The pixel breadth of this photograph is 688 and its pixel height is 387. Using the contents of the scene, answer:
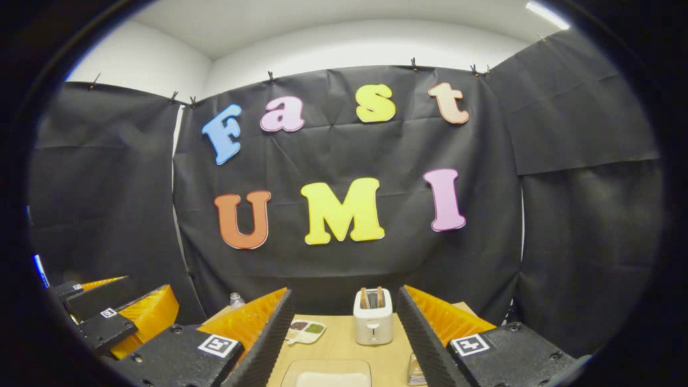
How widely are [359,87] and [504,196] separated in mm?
1000

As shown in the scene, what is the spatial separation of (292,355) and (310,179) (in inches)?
33.13

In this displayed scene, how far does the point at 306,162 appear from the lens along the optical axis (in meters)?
0.999

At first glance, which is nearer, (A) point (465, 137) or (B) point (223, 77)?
(A) point (465, 137)

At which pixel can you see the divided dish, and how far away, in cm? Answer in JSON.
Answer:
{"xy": [306, 330], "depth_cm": 65.0}

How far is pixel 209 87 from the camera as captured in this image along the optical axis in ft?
3.743

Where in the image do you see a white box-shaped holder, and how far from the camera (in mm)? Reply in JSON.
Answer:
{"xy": [373, 317], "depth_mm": 543}

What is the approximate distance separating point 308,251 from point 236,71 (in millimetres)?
1463

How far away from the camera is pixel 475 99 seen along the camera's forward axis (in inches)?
37.42

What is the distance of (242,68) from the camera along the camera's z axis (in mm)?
1158

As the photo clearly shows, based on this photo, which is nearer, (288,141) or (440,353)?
(440,353)

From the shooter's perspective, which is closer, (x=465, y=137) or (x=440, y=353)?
(x=440, y=353)

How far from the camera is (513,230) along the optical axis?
2.687 feet

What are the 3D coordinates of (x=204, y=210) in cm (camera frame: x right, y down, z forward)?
(-73.6, 9.0, 94.6)

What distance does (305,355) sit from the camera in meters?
0.498

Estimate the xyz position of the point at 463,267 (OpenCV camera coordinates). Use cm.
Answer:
(57.2, 38.4, 84.1)

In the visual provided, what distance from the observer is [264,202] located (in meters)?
0.963

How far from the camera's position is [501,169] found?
0.880m

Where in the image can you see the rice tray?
(328, 383)

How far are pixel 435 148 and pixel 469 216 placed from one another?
1.324ft
